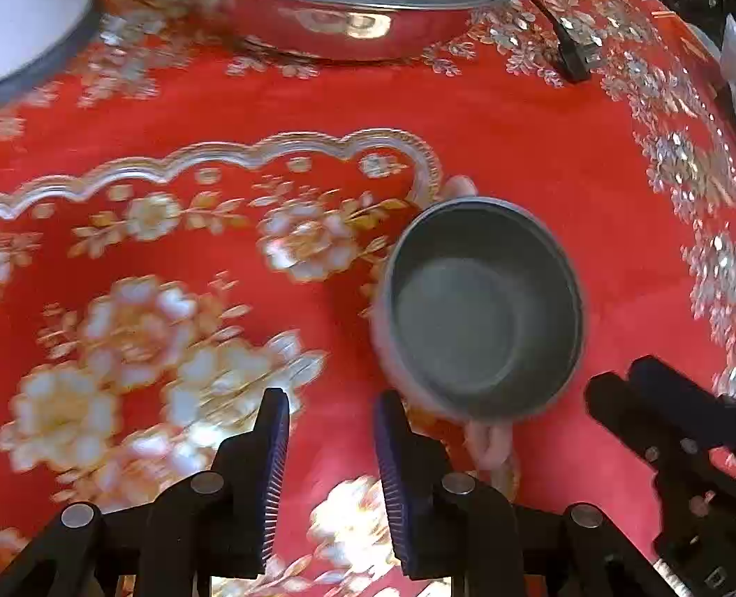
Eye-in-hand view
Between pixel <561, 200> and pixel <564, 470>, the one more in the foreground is pixel <564, 470>.
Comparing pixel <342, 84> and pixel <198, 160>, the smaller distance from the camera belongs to pixel <198, 160>.
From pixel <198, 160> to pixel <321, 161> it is 69mm.
